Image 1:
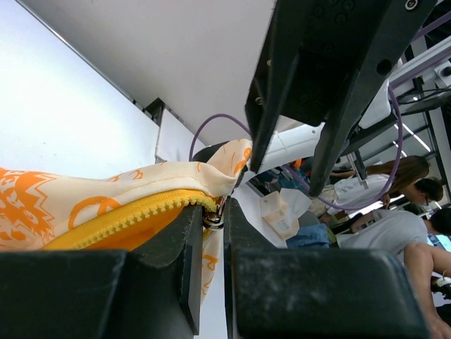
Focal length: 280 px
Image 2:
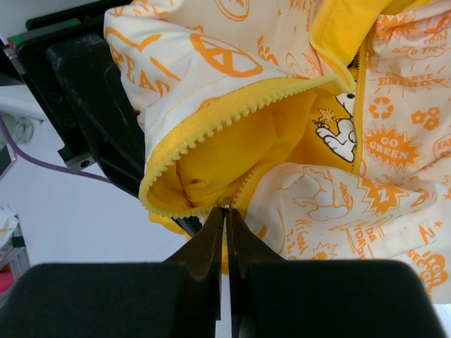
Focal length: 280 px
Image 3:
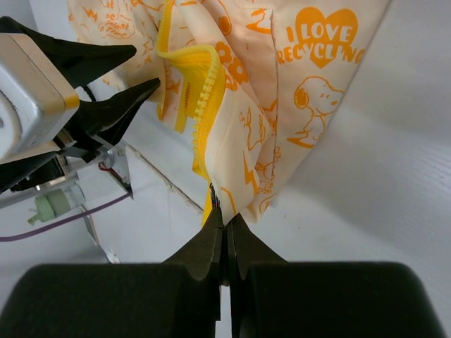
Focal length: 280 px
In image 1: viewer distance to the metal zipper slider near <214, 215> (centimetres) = 13.7
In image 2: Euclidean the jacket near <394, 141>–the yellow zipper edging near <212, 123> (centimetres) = 34.6
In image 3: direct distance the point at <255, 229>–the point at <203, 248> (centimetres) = 21.7
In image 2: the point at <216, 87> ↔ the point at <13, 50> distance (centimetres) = 8.7
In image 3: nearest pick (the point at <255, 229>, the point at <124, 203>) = point at <255, 229>
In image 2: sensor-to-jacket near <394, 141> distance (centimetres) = 35.3
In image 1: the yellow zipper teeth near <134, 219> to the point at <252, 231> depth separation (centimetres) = 2.1
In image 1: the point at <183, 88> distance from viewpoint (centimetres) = 71.8
